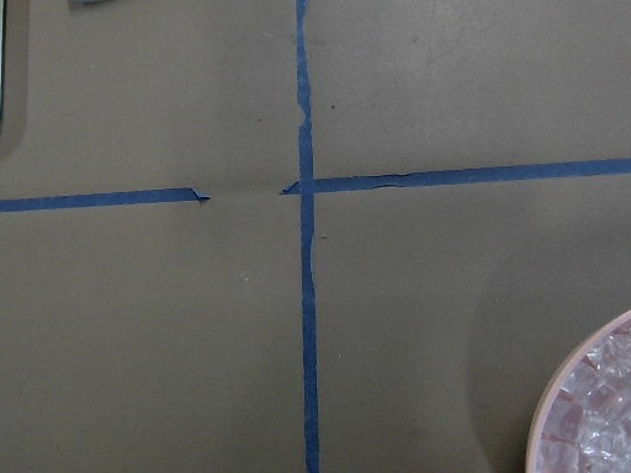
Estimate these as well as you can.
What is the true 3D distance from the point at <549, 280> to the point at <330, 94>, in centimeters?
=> approx. 19.7 cm
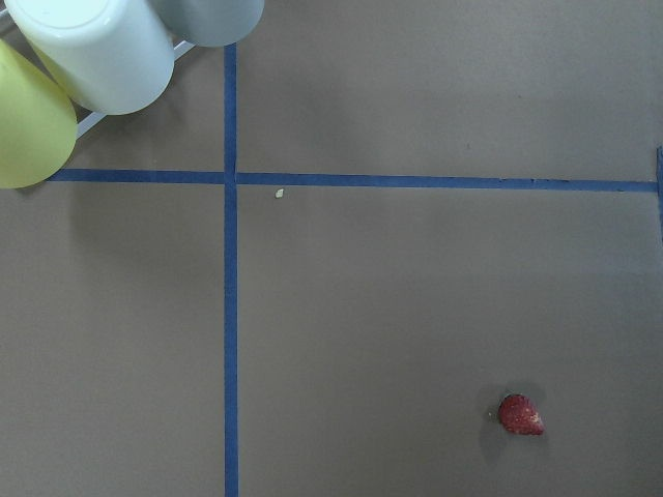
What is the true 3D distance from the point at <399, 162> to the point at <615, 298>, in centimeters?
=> approx. 23.1 cm
